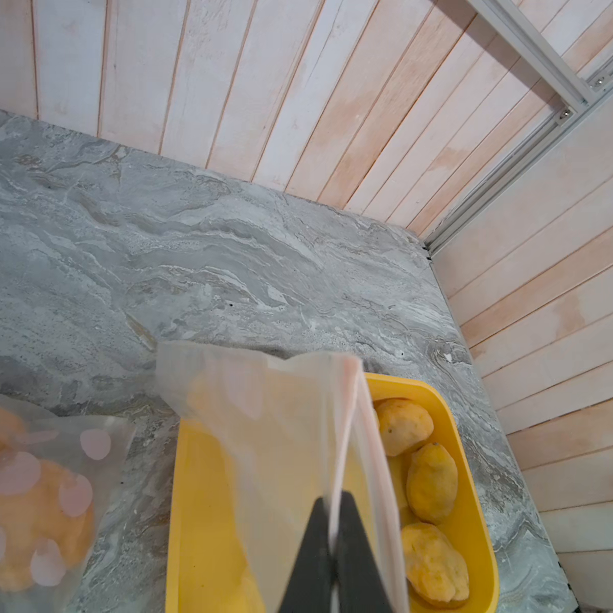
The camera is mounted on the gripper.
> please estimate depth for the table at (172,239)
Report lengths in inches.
17.6 inches
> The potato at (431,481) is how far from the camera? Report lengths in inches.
15.8 inches
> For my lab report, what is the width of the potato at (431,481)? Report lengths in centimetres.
5.9 centimetres
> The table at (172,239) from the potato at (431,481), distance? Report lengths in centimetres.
42.8 centimetres
